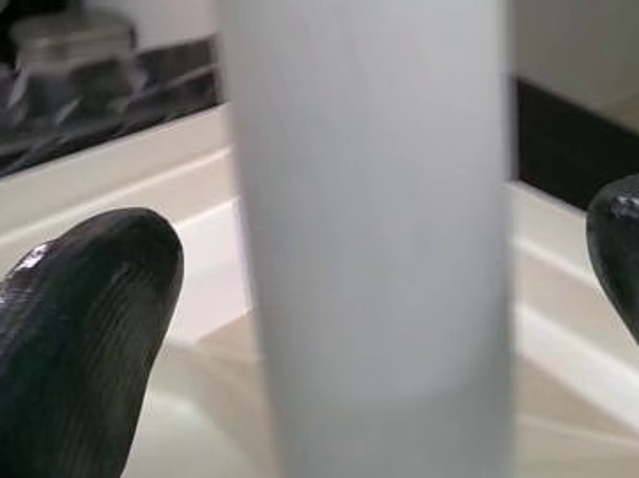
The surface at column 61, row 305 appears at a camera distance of 7.2 cm.
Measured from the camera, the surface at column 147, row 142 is 41.5 cm away.
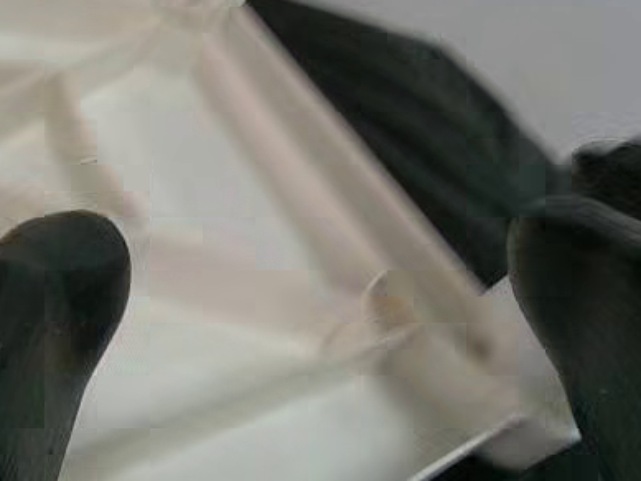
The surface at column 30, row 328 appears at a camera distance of 6.7 cm.
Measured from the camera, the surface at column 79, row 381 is 8.8 cm away.
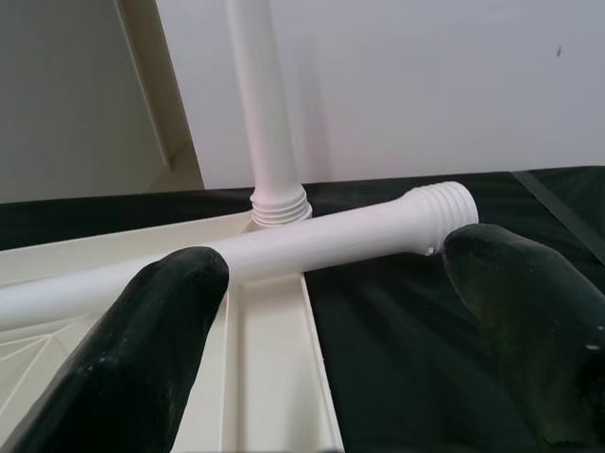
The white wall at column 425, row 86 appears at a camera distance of 46.6 cm.
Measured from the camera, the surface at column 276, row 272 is 28.4 cm away.
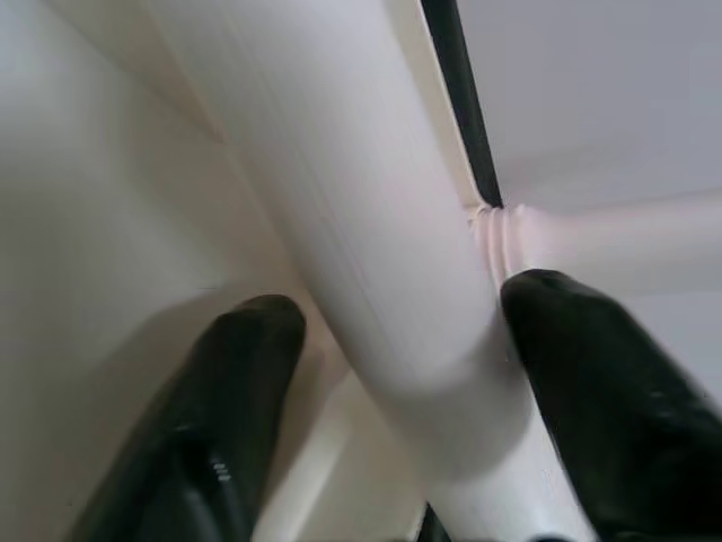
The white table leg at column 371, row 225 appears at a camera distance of 7.3 cm.
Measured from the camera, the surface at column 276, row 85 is 6.6 cm away.
